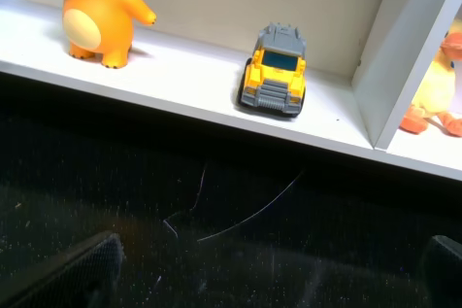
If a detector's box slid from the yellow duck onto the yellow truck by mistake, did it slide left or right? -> Left.
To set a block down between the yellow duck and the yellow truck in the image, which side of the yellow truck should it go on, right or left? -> Right.
